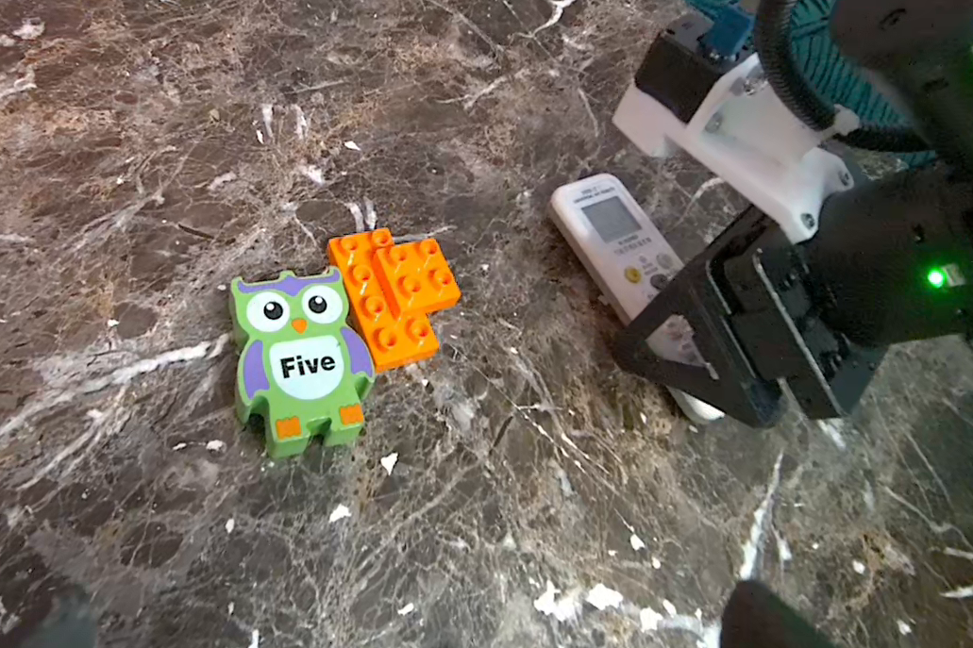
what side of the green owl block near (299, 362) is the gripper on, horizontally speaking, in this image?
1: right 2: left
1
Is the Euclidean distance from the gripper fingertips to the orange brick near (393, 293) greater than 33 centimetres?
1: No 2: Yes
1
